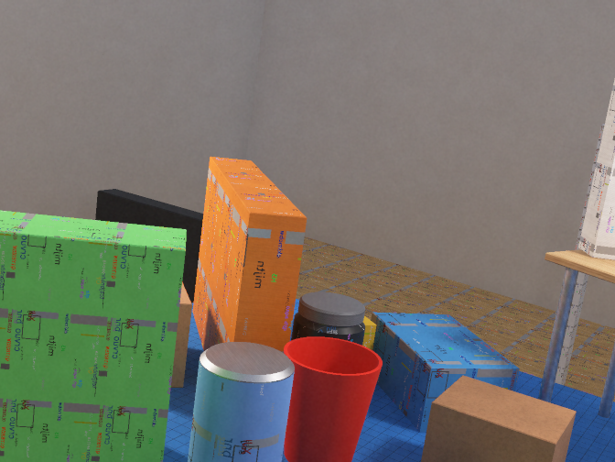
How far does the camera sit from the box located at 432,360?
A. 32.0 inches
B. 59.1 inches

A

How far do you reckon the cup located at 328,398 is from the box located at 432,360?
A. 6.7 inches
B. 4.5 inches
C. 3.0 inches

A

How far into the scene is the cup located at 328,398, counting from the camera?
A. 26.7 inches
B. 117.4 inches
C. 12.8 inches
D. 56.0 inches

A

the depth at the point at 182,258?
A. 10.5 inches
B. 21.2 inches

B

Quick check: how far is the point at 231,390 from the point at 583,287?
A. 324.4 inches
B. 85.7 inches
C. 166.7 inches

B

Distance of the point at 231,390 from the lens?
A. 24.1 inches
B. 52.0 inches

A

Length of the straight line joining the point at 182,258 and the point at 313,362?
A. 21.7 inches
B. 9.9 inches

B

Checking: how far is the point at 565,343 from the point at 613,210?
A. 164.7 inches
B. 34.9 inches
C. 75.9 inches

C

